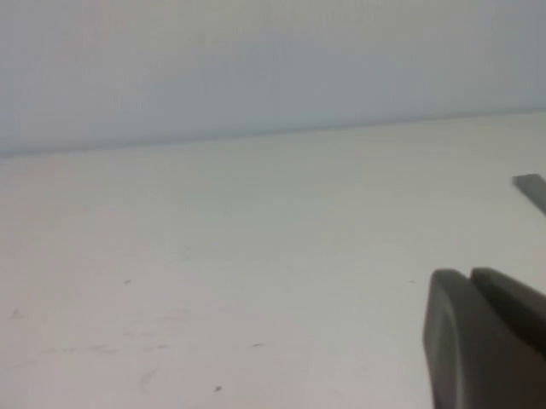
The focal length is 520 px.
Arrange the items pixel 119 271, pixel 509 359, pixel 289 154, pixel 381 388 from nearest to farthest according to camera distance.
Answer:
1. pixel 509 359
2. pixel 381 388
3. pixel 119 271
4. pixel 289 154

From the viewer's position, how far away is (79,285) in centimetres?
50.7

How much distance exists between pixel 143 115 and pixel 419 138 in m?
0.393

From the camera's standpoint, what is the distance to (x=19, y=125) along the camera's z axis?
0.748 metres

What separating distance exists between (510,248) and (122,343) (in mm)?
359

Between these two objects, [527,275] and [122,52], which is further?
[122,52]

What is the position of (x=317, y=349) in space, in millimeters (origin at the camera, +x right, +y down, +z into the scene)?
(36, 104, 401)

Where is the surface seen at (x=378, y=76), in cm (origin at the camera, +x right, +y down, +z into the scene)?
(15.3, -20.0, 74.6)

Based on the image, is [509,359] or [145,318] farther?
[145,318]

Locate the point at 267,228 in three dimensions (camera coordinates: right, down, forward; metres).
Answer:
(-0.004, 0.014, 0.559)

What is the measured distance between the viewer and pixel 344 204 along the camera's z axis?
1.930ft

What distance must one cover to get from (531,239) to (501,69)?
1.159ft

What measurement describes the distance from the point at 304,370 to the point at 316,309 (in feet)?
0.218

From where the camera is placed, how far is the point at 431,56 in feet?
2.413

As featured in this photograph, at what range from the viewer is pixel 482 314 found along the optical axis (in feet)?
0.308

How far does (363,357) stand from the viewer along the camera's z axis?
15.42 inches

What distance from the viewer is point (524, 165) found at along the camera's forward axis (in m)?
0.629

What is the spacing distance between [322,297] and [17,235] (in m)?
0.376

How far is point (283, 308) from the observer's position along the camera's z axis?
44.5 cm

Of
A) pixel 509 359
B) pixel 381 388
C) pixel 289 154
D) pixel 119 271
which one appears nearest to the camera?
pixel 509 359

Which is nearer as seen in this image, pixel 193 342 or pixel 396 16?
pixel 193 342

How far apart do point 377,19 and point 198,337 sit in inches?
19.75

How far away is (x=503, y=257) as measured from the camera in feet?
1.566
